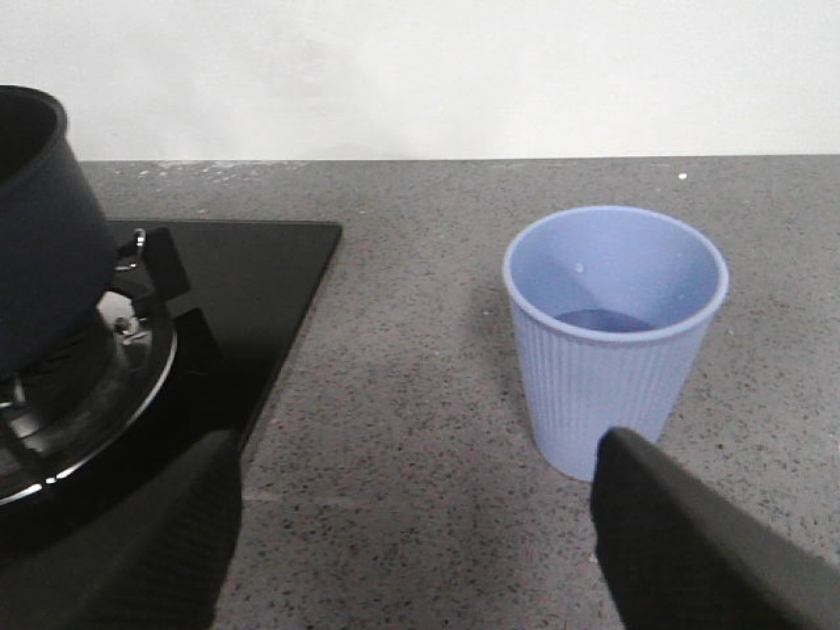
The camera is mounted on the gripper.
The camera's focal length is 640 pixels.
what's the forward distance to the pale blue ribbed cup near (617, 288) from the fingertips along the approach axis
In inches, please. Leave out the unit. 6.6
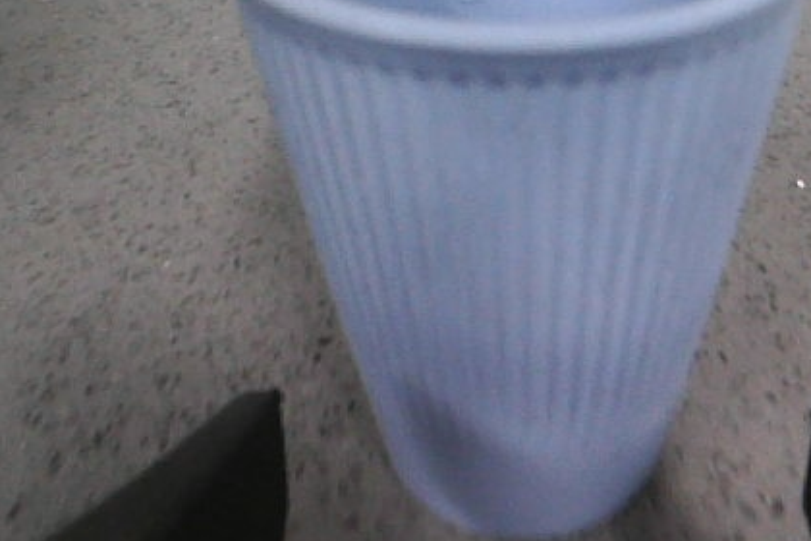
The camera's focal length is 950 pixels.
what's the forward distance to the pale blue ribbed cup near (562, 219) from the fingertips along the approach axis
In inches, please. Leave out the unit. 0.3
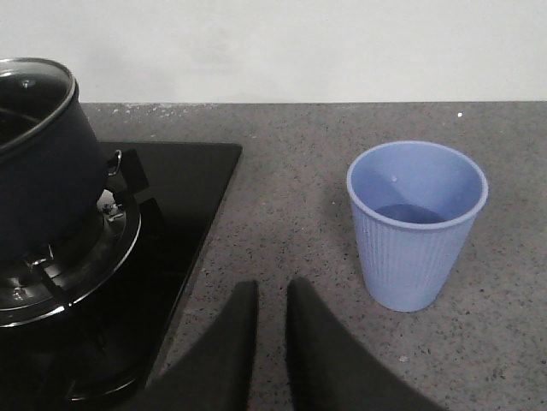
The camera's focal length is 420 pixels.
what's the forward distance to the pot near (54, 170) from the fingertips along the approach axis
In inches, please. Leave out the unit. 7.2
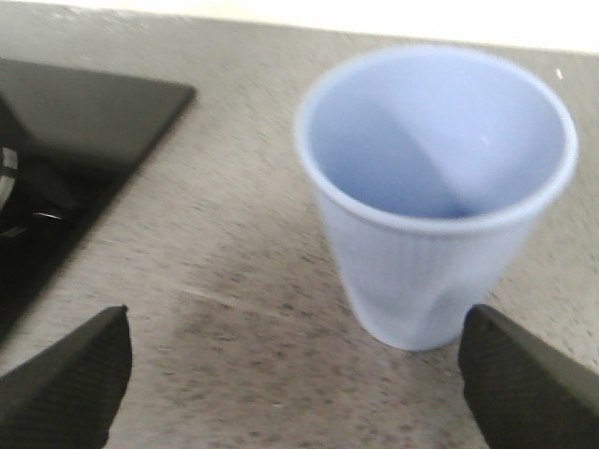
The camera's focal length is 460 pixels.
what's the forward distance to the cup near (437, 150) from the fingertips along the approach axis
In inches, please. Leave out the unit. 3.5
